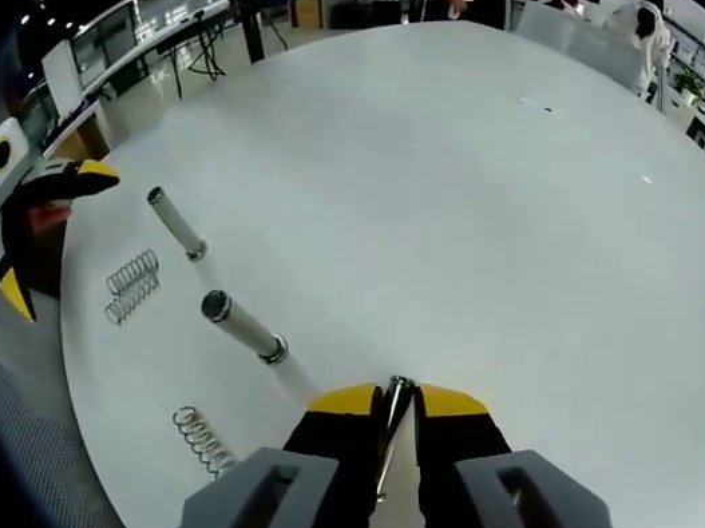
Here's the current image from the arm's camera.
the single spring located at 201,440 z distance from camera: 4.5 in
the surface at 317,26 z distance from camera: 123.7 in
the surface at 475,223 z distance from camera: 6.7 in
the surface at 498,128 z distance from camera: 9.1 in
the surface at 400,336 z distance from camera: 5.3 in
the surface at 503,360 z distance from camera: 4.8 in
